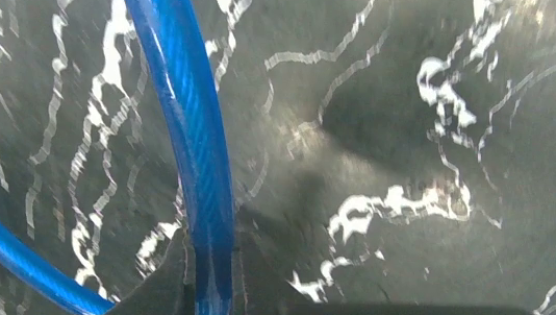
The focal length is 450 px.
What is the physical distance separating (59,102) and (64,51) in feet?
0.102

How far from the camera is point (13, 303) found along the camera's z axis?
13.17 inches

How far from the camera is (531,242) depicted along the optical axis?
0.204m

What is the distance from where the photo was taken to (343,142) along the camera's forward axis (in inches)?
8.49

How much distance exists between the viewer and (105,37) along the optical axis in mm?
237

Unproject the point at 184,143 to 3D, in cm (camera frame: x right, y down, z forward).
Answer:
(-2.6, -0.4, 12.5)

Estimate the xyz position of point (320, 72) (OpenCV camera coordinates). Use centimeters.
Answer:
(1.8, -3.8, 21.0)

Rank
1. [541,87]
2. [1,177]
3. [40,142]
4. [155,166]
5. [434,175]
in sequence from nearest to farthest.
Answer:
1. [541,87]
2. [434,175]
3. [155,166]
4. [40,142]
5. [1,177]

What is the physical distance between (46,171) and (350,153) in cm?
19.6

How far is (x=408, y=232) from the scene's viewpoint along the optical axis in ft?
0.719

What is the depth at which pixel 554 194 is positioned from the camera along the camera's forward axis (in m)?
0.196

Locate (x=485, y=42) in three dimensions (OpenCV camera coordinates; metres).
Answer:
(0.080, -0.044, 0.187)

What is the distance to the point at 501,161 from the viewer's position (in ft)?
0.650

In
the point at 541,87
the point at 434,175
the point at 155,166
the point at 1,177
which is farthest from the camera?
the point at 1,177

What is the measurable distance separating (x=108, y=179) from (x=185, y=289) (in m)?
0.195

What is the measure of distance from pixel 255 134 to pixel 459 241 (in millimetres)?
107

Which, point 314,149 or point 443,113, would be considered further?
point 314,149

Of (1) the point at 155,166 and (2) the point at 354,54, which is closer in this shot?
(2) the point at 354,54

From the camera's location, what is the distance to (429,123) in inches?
7.96

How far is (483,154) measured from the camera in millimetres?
199

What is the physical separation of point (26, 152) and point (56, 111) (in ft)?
0.144

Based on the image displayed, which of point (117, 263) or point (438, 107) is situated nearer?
point (438, 107)

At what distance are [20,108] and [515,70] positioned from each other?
26.8 cm
